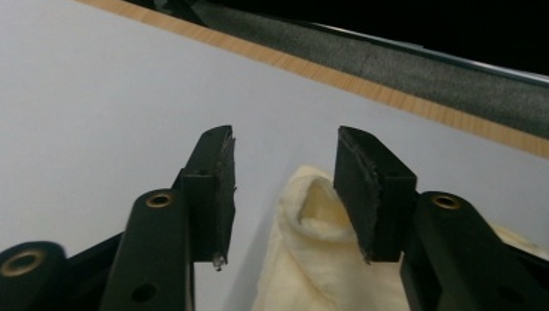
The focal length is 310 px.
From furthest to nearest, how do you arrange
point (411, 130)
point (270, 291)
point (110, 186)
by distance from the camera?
point (411, 130)
point (110, 186)
point (270, 291)

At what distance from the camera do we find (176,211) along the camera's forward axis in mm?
70

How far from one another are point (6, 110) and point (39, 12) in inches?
4.22

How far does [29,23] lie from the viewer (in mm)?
238

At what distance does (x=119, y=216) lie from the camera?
0.155 metres

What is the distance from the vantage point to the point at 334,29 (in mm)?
1151

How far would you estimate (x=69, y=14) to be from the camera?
0.246 meters

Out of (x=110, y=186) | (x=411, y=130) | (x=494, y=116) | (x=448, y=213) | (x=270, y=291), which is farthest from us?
(x=494, y=116)

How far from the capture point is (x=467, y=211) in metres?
0.069

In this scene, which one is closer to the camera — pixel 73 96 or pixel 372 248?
pixel 372 248

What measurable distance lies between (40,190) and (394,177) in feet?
0.580

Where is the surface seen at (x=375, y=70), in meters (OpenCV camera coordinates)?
(0.363, -0.305, 1.126)

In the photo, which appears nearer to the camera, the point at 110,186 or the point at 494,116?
the point at 110,186

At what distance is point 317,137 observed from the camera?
0.187 metres

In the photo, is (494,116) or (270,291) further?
(494,116)

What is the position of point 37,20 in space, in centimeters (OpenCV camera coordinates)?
(-18.9, -10.8, 24.1)

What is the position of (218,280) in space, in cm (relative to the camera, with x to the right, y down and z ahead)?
(-2.5, 5.7, 14.0)

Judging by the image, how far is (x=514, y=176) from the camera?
0.175 metres

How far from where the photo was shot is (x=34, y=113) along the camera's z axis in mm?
190

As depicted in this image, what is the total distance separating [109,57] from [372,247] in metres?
0.223

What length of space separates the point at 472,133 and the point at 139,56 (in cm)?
23.4

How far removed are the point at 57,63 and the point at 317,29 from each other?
3.624 feet

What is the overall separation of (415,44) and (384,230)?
3.922ft
